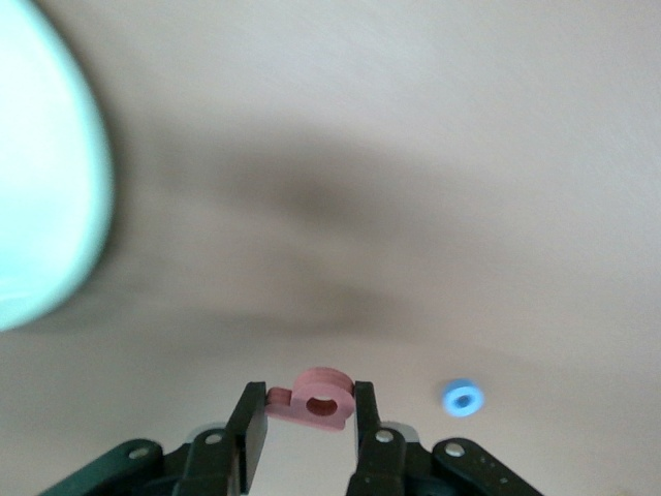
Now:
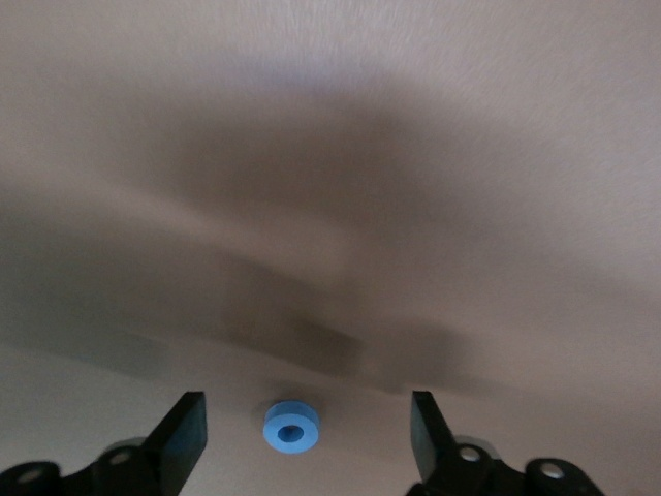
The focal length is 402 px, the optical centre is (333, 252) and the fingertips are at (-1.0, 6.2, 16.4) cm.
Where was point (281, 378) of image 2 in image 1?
[447, 363]
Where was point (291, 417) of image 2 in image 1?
[461, 391]
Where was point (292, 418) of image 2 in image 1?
[462, 391]
